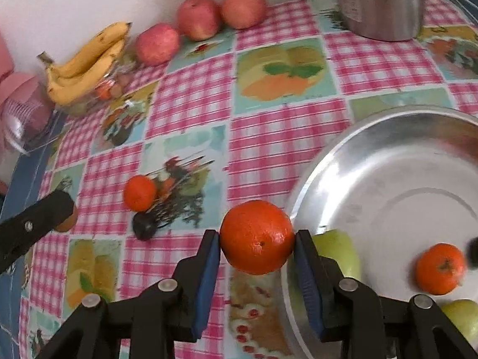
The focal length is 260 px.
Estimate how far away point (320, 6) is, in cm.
33.7
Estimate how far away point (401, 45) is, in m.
0.251
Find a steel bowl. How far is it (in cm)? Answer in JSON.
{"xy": [401, 143], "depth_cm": 19.0}
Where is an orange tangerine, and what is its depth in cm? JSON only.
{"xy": [258, 237], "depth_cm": 11.2}
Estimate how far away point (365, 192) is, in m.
0.193
